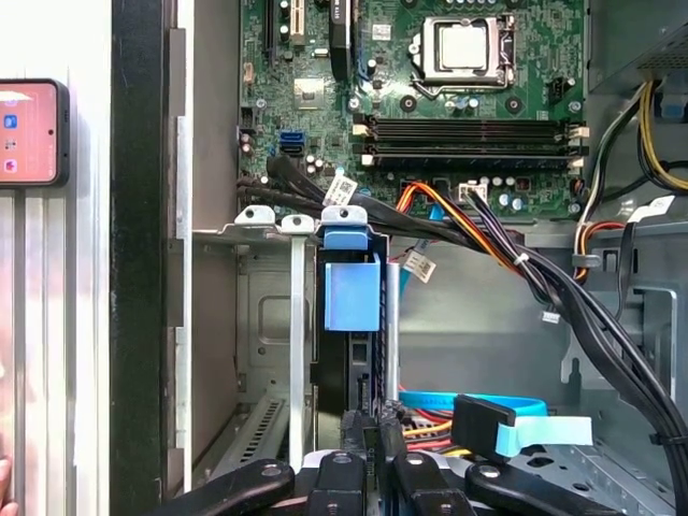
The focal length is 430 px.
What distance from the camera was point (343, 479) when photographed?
10.1 cm

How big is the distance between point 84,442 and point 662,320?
0.432 m

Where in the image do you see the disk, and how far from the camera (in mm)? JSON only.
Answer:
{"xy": [353, 296], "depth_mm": 163}

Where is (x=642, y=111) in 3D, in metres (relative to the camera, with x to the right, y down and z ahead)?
(0.200, -0.102, 0.283)

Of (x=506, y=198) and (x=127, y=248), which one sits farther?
(x=506, y=198)

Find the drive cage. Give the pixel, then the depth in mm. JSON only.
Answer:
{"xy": [269, 321], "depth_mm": 319}

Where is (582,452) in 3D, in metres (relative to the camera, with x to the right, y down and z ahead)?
(0.151, 0.120, 0.268)

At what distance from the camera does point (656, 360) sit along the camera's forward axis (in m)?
0.290

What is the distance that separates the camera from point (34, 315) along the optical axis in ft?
1.063

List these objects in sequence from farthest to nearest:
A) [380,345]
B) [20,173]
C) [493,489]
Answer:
[20,173] > [380,345] > [493,489]

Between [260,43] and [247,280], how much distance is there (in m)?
0.172

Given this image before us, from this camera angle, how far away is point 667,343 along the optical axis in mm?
283

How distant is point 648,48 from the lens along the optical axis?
25.0 centimetres

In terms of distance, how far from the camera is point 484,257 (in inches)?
12.65

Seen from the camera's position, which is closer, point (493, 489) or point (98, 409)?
point (493, 489)

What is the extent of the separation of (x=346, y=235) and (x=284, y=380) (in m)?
0.192

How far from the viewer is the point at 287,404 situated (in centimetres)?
29.4

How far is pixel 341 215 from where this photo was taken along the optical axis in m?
0.165

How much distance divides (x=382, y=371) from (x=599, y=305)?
0.135 meters
